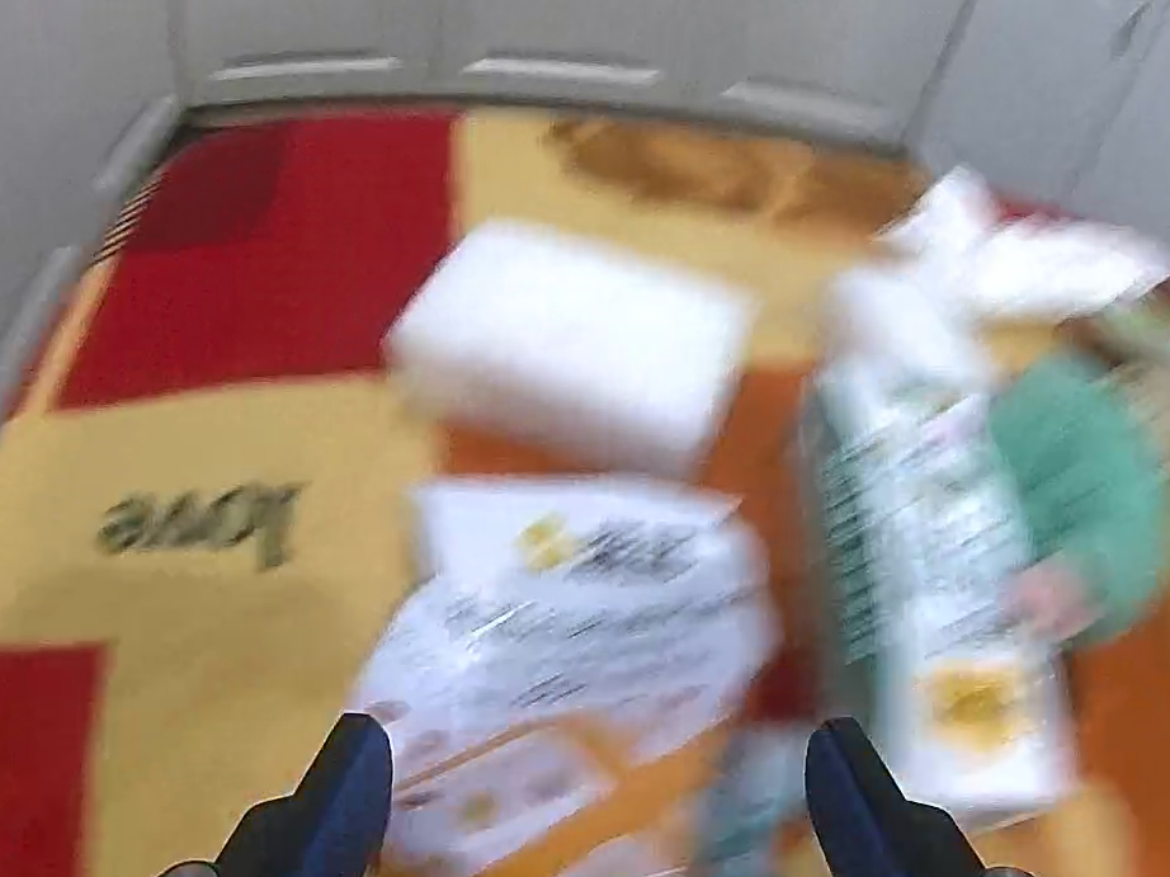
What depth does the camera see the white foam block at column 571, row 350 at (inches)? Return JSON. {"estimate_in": 7.7}
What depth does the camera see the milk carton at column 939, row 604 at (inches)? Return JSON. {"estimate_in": 6.2}
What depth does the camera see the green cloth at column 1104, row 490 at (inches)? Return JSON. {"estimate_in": 6.2}
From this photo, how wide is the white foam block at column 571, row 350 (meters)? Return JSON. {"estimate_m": 0.088}
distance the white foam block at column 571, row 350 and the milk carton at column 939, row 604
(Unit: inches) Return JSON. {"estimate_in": 4.3}
